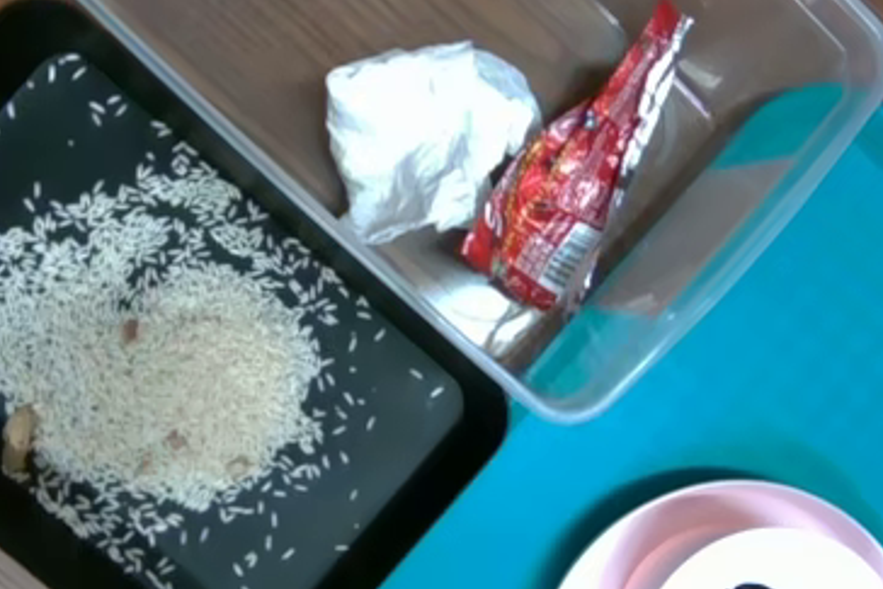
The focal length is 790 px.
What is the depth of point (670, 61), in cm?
32.1
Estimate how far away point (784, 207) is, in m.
0.273
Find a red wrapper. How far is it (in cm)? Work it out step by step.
Position in the image: (534, 238)
Endpoints: (512, 294), (651, 17)
Span in the image = √((651 - 512)² + (294 - 17)²) = 310 px
Physical span ≈ 12.6 cm
Depth = focal length · physical span / span in the image = 790 · 12.6 / 310 = 32.1 cm
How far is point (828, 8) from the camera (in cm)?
27.2
